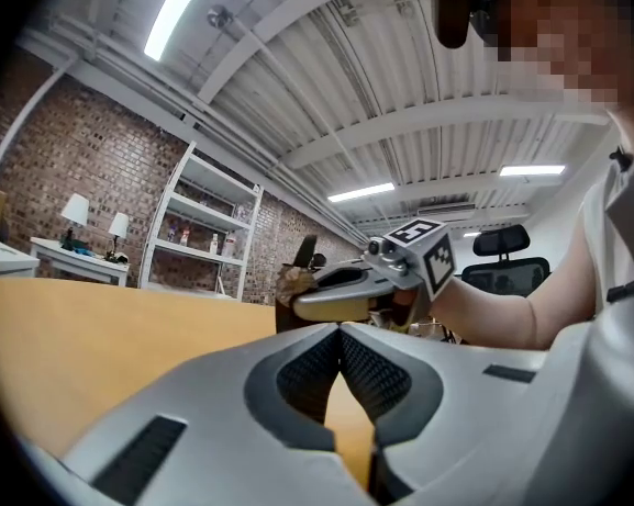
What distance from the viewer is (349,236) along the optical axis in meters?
5.132

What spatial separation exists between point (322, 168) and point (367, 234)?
9.669 ft

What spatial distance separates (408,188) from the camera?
9.359ft

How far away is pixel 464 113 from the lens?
3.386 ft

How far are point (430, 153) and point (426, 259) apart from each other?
2.987 m

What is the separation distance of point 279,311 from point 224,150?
2.789 metres

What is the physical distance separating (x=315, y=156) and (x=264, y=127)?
0.900 meters

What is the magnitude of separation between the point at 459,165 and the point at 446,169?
0.839 ft

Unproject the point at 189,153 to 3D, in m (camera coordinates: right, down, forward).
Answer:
(-1.205, -0.890, 1.200)

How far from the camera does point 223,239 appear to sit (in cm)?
214.2

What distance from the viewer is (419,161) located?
2.272 metres

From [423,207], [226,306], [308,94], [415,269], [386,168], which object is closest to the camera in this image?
[415,269]

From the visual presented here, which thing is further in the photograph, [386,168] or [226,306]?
[386,168]

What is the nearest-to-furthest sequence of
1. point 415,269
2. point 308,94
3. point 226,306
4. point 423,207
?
1. point 415,269
2. point 226,306
3. point 308,94
4. point 423,207

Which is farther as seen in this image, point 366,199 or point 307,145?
point 366,199

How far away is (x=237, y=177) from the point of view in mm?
2311

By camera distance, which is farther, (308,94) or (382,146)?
(382,146)

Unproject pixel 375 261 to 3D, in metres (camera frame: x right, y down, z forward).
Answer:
(0.072, 0.012, 0.199)

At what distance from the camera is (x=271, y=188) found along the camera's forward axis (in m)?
2.814

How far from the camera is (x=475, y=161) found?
1.857 m

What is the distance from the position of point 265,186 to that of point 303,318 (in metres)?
2.957

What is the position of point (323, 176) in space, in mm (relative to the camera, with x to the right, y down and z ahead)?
(114, -1527, 3090)

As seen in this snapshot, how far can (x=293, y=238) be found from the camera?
3.293 m
